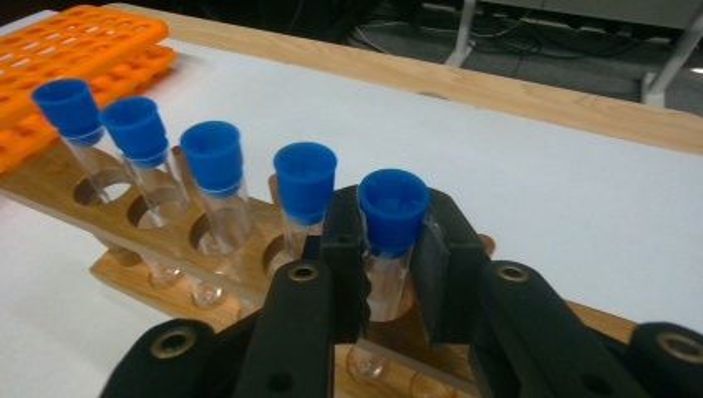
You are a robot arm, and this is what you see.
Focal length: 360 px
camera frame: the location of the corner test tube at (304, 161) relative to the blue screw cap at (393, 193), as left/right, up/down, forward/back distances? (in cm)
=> left 2.1 cm, up 0.7 cm and back 0.6 cm
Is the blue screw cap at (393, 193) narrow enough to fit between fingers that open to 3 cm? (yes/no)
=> yes
